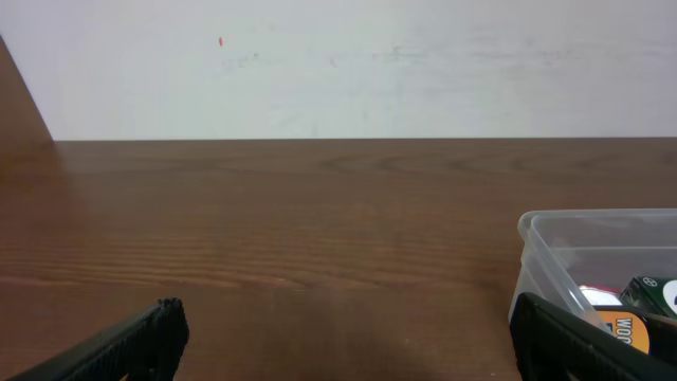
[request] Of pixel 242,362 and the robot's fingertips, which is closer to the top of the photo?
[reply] The robot's fingertips
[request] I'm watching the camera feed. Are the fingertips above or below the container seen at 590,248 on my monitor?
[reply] Below
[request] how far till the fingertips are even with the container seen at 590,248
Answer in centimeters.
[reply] About 14.8 cm
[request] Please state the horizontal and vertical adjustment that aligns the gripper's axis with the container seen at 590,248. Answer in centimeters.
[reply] 19.4 cm right; 8.3 cm down
